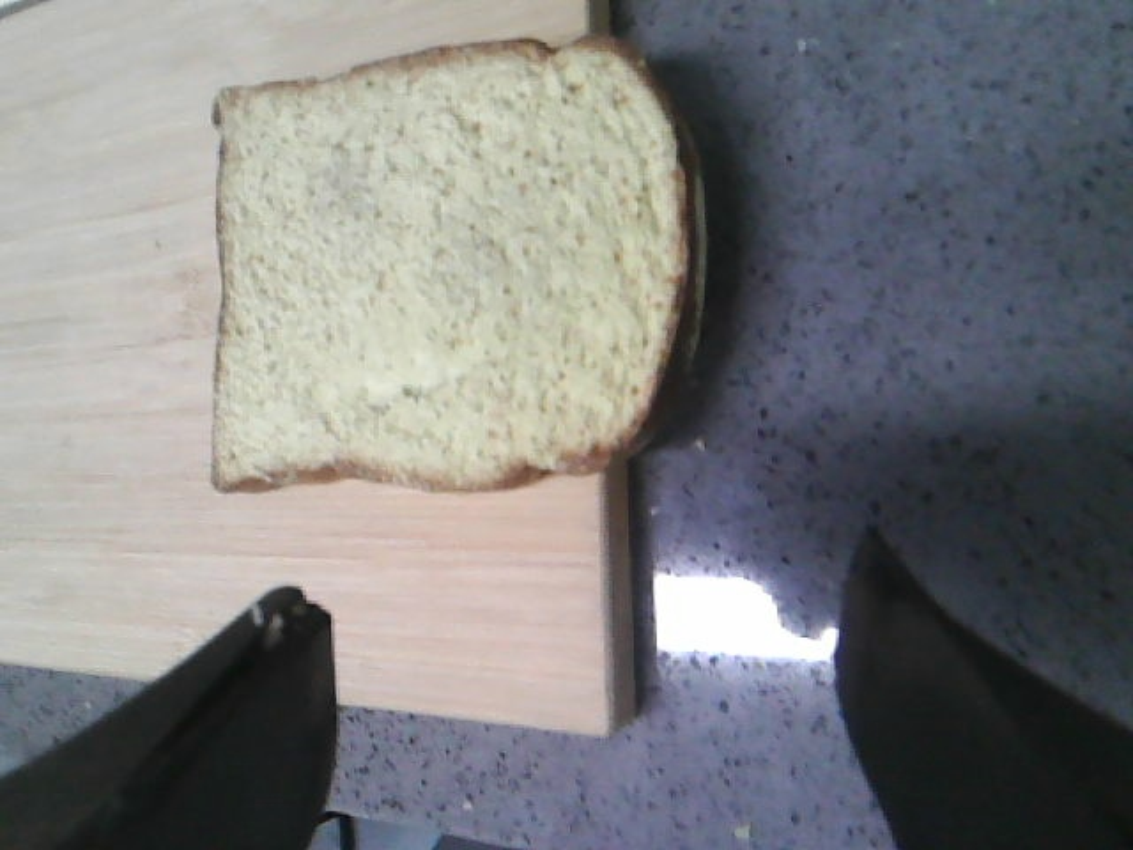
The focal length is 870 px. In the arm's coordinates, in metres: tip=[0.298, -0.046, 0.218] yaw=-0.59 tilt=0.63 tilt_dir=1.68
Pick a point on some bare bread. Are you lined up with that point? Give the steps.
Bare bread: at (443, 266)
Where the gripper would land if lowered vertically: (771, 574)
Gap right in the image ≈ -0.072 m
Gap up in the image ≈ 0.079 m
Image right, in the arm's axes = (cos(yaw), sin(yaw)) = (cos(-0.59), sin(-0.59)) = (0.831, -0.556)
Image up, in the arm's axes = (-sin(yaw), cos(yaw)) = (0.556, 0.831)
Move = gap right * image right + gap up * image up = -0.072 * (0.831, -0.556) + 0.079 * (0.556, 0.831) = (-0.016, 0.106) m
Target = tip + move = (0.298, -0.046) + (-0.016, 0.106) = (0.282, 0.060) m
Distance to move = sqrt((-0.016)^2 + 0.106^2) = 0.107 m
Lined up (within 0.02 m)? 0.107 >= 0.02, so no
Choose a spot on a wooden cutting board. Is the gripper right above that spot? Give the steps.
Wooden cutting board: at (108, 532)
Where the gripper would land if lowered vertically: (771, 574)
Gap right in the image ≈ -0.218 m
Gap up in the image ≈ 0.011 m
Image right, in the arm's axes = (cos(yaw), sin(yaw)) = (cos(-0.59), sin(-0.59)) = (0.831, -0.556)
Image up, in the arm's axes = (-sin(yaw), cos(yaw)) = (0.556, 0.831)
Move = gap right * image right + gap up * image up = -0.218 * (0.831, -0.556) + 0.011 * (0.556, 0.831) = (-0.175, 0.130) m
Target = tip + move = (0.298, -0.046) + (-0.175, 0.130) = (0.123, 0.084) m
Distance to move = sqrt((-0.175)^2 + 0.130^2) = 0.218 m
Lined up (within 0.02 m)? 0.218 >= 0.02, so no
